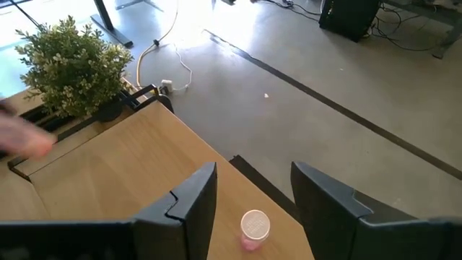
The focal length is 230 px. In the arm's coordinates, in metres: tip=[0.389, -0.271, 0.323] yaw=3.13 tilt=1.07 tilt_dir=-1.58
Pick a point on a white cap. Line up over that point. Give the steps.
White cap: pixel (255, 220)
Where the gripper would land: (244, 259)
Offset right in the image ≈ 0.008 m
Offset up in the image ≈ 0.019 m
Image right, in the arm's axes = (cos(yaw), sin(yaw)) = (cos(3.13), sin(3.13)) = (-1.000, 0.012)
Image up, in the arm's axes = (-sin(yaw), cos(yaw)) = (-0.012, -1.000)
Move = offset right × image right + offset up × image up = 0.008 × (-1.000, 0.012) + 0.019 × (-0.012, -1.000) = (-0.008, -0.019) m
Goal = tip + move = (0.389, -0.271) + (-0.008, -0.019) = (0.381, -0.290) m
Length of the move = √((-0.008)² + (-0.019)²) = 0.021 m
Lined up already (within 0.02 m)? 0.021 ≥ 0.02, so no
